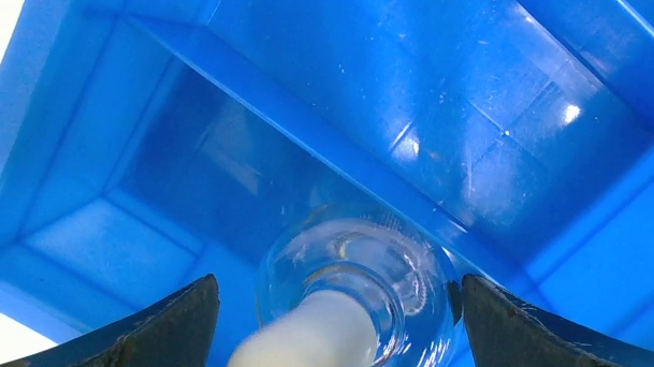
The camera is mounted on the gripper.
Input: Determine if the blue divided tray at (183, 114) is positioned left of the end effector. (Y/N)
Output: Y
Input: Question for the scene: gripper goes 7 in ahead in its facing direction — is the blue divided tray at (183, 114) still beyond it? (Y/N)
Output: N
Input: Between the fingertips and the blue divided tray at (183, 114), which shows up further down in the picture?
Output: the fingertips
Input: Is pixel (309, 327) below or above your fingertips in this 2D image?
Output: below
